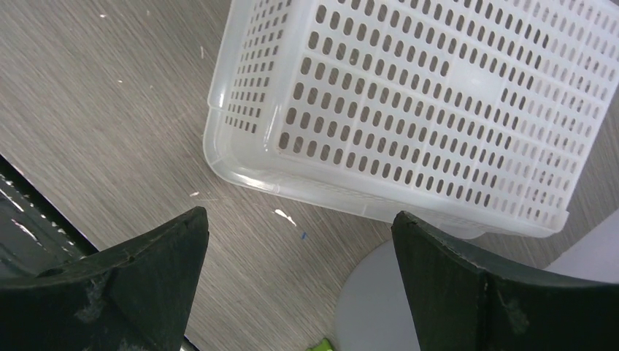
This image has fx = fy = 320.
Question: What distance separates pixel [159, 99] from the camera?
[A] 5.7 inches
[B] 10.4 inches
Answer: B

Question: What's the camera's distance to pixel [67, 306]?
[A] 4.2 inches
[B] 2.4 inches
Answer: B

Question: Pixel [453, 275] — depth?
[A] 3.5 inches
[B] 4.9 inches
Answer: A

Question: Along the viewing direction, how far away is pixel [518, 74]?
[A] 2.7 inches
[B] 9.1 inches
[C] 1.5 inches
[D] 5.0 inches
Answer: B

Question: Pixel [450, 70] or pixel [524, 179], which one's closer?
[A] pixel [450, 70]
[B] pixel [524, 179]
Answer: A

